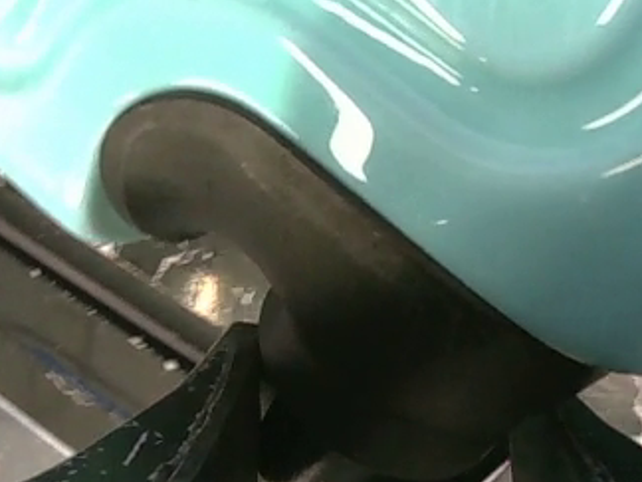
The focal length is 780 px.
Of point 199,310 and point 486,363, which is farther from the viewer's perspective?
point 199,310

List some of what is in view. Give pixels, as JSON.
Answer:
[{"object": "round wheel", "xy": [365, 314]}]

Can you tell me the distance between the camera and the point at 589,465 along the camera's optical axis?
0.281ft

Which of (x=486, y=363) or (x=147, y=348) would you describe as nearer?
(x=486, y=363)

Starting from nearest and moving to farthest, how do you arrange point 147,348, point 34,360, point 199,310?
point 199,310
point 147,348
point 34,360

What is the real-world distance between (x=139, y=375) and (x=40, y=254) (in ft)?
0.33

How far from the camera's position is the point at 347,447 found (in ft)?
0.35

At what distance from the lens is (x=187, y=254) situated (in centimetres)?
42.6

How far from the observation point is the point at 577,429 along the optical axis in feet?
0.30

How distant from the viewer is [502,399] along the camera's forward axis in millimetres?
93

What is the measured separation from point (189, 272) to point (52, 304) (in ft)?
0.41

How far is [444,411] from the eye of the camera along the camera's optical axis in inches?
3.80

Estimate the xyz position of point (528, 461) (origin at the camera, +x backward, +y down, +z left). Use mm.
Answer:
(-89, 26, -25)

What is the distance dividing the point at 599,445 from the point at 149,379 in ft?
1.35

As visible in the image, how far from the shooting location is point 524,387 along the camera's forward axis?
3.60 inches

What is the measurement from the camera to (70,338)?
1.660ft

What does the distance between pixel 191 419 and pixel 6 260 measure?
45.6 centimetres

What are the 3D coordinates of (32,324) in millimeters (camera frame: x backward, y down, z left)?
(-522, 54, 185)
